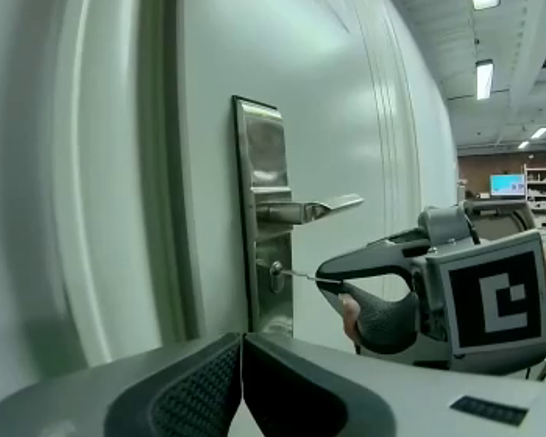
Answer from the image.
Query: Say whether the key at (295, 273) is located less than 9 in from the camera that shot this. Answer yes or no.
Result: No.
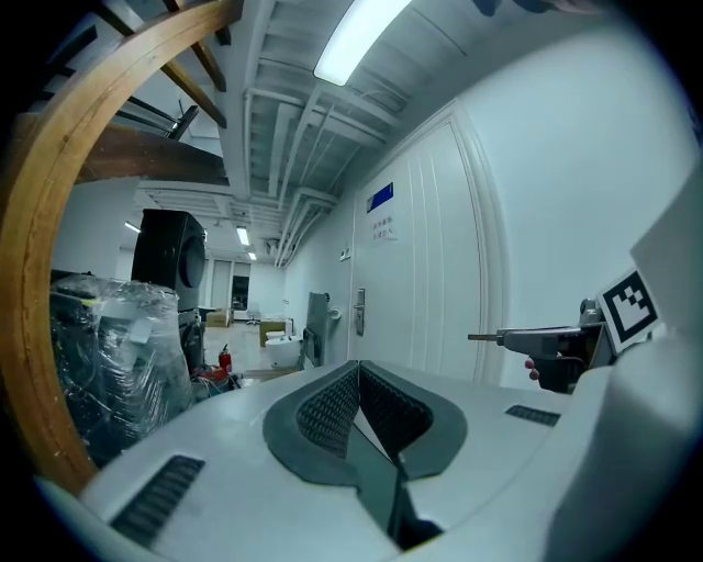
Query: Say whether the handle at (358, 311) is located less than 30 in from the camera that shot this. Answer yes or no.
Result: No.
